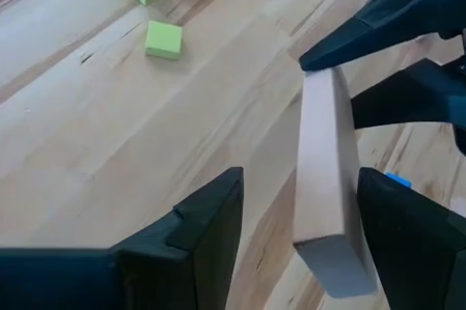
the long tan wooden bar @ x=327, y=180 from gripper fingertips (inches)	0.3
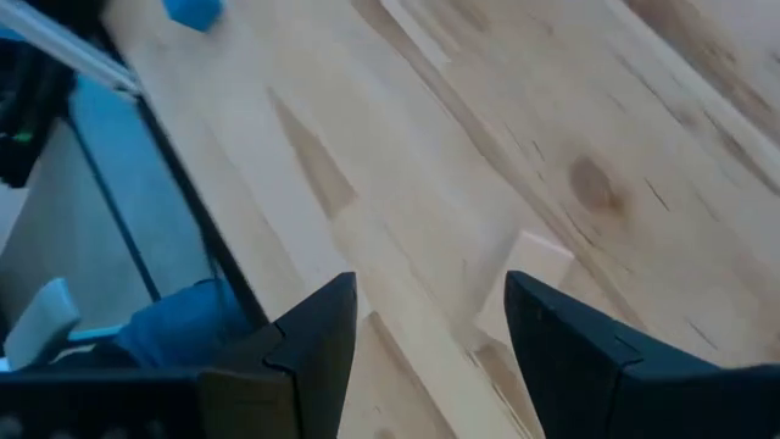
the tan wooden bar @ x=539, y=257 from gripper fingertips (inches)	4.5
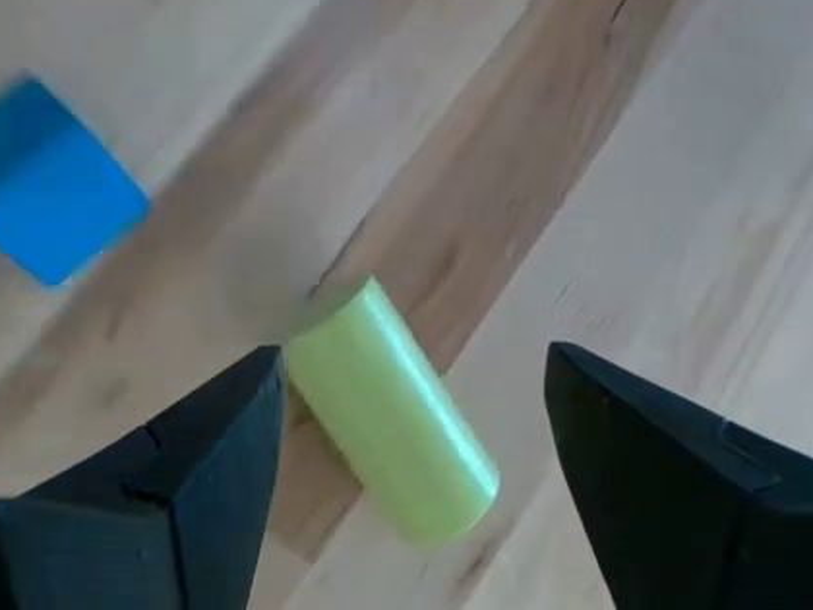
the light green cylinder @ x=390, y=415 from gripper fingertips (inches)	1.5
